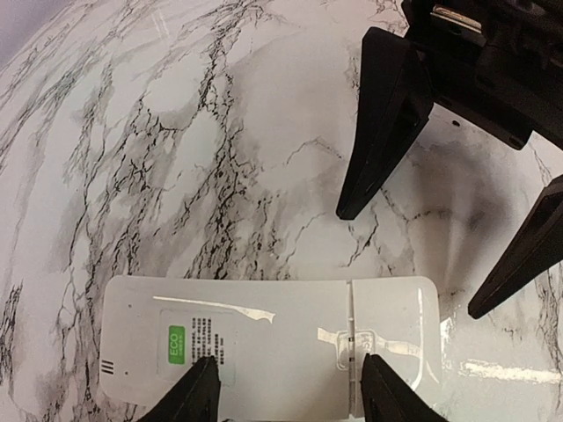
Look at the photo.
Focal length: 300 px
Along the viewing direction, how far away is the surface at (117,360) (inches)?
3.9

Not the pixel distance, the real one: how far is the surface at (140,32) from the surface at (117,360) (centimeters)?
27.9

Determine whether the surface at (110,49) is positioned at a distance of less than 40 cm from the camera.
yep

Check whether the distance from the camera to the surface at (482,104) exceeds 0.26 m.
nope

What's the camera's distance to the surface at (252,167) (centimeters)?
15.2

